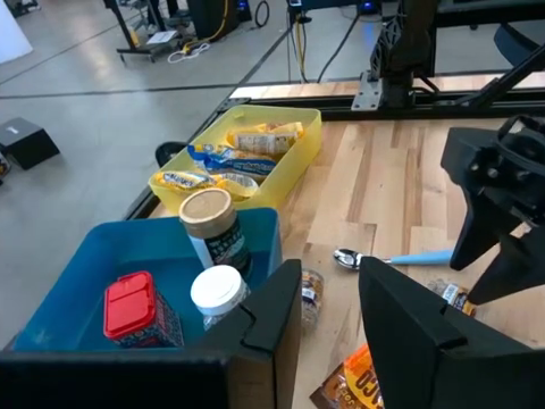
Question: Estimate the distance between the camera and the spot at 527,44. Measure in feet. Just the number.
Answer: 4.9

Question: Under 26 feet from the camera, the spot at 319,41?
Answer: Yep

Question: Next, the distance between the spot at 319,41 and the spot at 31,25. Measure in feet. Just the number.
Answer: 16.5

